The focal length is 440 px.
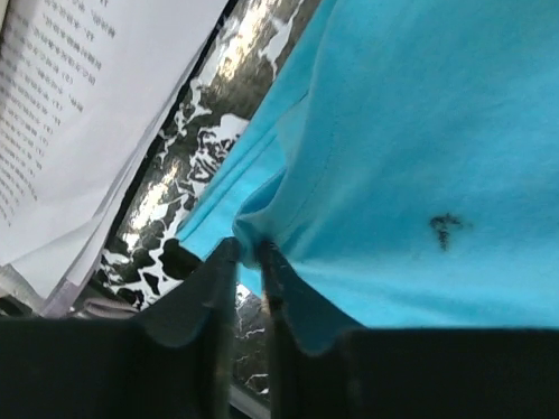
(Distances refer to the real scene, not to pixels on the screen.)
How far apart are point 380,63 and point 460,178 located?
50 millimetres

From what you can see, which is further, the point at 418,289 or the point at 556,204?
the point at 418,289

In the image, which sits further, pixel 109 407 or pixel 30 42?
pixel 30 42

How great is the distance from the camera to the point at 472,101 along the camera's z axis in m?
0.139

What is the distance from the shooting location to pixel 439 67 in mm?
135

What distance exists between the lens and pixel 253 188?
184 millimetres

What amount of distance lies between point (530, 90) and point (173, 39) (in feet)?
0.389

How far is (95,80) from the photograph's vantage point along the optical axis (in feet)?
0.577

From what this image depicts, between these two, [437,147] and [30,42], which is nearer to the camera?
[437,147]

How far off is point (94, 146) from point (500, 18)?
163mm

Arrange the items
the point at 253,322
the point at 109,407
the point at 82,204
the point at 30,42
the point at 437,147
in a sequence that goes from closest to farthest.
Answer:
the point at 109,407, the point at 437,147, the point at 30,42, the point at 82,204, the point at 253,322

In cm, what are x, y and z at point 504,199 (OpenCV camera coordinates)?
(7.8, -0.3, 15.5)

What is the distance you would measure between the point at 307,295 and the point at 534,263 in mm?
108

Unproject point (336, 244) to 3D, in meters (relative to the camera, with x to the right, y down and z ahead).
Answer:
(0.022, 0.014, 0.176)

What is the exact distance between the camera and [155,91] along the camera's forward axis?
16.7 centimetres

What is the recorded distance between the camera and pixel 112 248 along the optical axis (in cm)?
24.3

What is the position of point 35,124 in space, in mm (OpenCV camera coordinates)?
(-117, -41, 201)

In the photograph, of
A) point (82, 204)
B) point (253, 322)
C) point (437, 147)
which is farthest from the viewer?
point (253, 322)

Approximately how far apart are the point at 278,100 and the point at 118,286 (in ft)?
0.539

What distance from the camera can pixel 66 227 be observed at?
22.0 centimetres

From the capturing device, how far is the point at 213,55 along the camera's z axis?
161 millimetres

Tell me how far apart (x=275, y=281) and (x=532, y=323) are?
12.9cm

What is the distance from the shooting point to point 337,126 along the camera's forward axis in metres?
0.153
